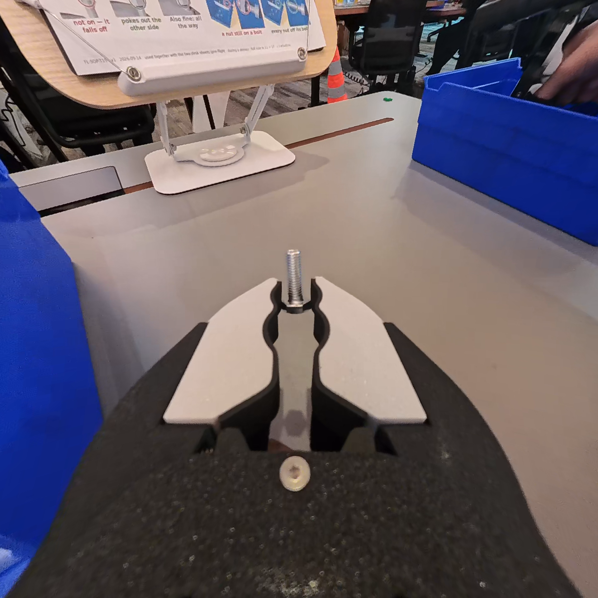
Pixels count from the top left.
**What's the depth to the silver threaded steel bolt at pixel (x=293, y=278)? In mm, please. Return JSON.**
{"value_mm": 119}

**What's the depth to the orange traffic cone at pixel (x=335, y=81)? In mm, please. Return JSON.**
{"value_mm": 1578}

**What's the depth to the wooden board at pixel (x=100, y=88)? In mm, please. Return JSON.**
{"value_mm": 242}

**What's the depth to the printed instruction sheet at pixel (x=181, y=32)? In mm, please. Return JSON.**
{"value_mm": 255}

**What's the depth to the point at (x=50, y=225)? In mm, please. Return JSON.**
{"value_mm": 317}

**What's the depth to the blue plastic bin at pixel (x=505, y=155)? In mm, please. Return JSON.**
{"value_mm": 299}

